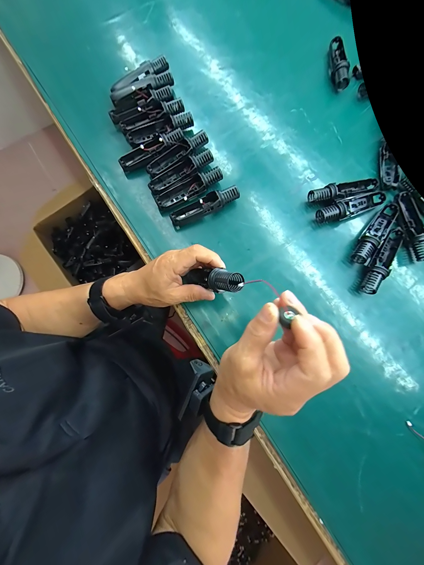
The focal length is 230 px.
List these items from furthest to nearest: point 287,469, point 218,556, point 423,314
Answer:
point 423,314 > point 287,469 > point 218,556

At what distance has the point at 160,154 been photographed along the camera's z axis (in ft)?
1.30

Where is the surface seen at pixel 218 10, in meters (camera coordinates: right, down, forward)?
(0.013, -0.571, 0.472)

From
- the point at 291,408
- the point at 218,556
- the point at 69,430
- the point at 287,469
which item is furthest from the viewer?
the point at 287,469

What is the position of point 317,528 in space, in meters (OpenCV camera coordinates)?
(0.140, 0.329, 0.300)

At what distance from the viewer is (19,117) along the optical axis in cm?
115.6

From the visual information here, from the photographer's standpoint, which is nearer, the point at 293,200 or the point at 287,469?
the point at 287,469

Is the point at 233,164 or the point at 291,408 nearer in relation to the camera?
the point at 291,408

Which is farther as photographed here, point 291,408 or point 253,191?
point 253,191

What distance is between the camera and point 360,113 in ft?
1.48

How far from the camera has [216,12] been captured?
0.47m

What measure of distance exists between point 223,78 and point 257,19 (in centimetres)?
17.5

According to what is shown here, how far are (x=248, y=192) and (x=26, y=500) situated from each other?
0.45m

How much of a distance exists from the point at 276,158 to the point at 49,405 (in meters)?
0.49

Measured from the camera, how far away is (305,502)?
0.31 metres

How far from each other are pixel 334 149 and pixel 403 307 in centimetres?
31.0

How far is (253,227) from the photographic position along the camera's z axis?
394 mm

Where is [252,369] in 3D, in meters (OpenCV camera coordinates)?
(0.036, 0.077, 0.199)

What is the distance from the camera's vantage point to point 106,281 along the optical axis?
325 millimetres

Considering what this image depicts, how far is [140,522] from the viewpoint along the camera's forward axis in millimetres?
223

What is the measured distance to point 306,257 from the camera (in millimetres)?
382

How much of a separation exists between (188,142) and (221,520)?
0.53 m

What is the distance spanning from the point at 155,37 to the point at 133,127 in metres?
0.25
